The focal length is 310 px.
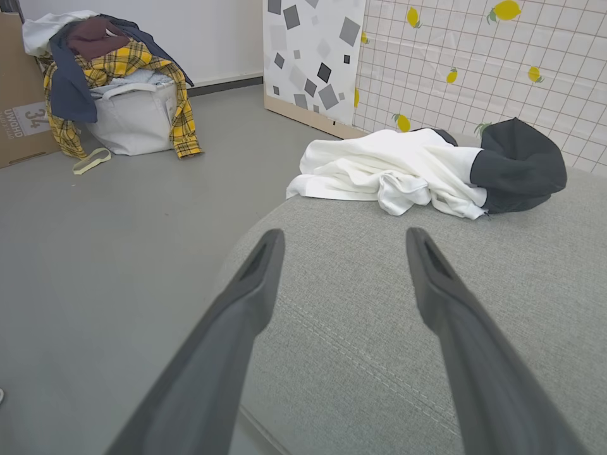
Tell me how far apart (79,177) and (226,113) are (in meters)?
0.725

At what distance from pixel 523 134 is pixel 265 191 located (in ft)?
2.641

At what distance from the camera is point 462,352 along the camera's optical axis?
0.062 metres

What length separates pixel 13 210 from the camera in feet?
3.234

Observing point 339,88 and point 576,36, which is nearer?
point 576,36

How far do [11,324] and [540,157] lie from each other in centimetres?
98.9

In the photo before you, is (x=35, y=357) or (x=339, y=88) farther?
(x=339, y=88)

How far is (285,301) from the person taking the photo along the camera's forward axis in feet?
0.930

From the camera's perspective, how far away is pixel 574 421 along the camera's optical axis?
18.8cm

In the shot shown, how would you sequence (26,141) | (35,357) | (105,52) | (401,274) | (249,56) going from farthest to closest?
(249,56)
(26,141)
(105,52)
(35,357)
(401,274)

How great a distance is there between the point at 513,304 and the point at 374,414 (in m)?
0.147

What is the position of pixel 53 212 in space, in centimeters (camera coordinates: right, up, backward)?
(-75.1, 4.8, -97.4)

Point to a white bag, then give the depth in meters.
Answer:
(131, 122), 1.117 meters

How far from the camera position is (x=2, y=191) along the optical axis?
1.066 meters

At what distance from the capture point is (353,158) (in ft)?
1.209

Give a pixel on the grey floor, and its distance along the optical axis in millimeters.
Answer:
[87, 240], 874 millimeters

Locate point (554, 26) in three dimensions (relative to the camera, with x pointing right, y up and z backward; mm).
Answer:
(658, 531, -704)

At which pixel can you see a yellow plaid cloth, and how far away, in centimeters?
(118, 64), 101.6 centimeters

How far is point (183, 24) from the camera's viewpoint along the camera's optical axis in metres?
1.505

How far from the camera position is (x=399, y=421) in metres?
0.216
